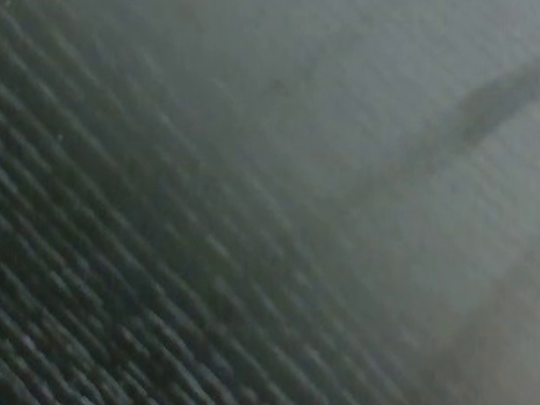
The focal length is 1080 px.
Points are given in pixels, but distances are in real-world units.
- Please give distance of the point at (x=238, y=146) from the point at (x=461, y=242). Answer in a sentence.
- As the crow flies, the point at (x=238, y=146) to the point at (x=461, y=242) is 1.9 inches.
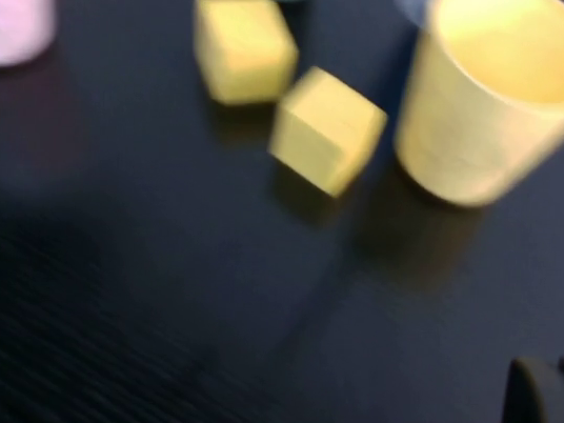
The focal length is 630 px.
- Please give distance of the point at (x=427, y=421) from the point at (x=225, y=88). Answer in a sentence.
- As the crow flies, the point at (x=427, y=421) to the point at (x=225, y=88) is 7.6 inches.
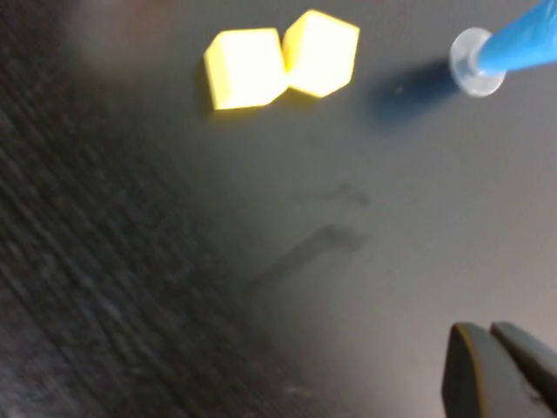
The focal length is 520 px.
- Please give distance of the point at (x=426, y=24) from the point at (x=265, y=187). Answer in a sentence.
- As the crow flies, the point at (x=426, y=24) to the point at (x=265, y=187) is 7.3 inches.
